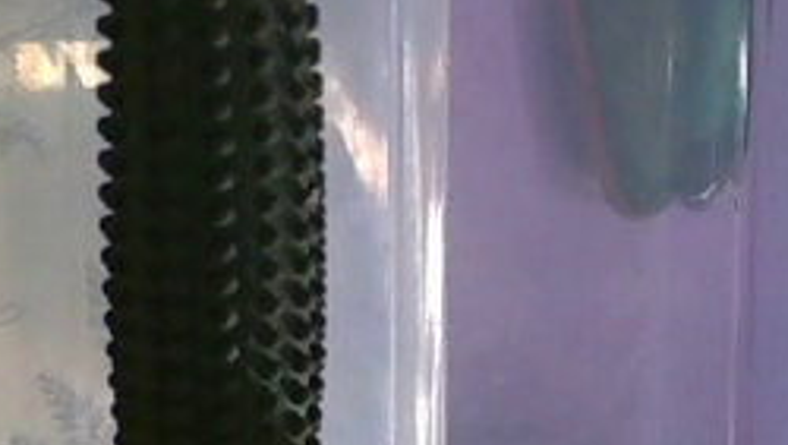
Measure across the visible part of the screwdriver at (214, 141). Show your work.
True size ≈ 1.4 cm
Edges: (101, 144), (321, 139)
Size in the image = √((321 - 101)² + (144 - 139)²) = 220 px
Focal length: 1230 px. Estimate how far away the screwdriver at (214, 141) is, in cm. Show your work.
Depth = focal length · true size / size in the image = 1230 · 1.4 / 220 = 7.8 cm
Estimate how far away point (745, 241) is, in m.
0.27
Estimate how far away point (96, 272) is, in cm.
22.5
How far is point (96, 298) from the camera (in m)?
0.23
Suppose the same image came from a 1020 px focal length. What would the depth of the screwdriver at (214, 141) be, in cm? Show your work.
Depth = focal length · true size / size in the image = 1020 · 1.4 / 220 = 6.5 cm
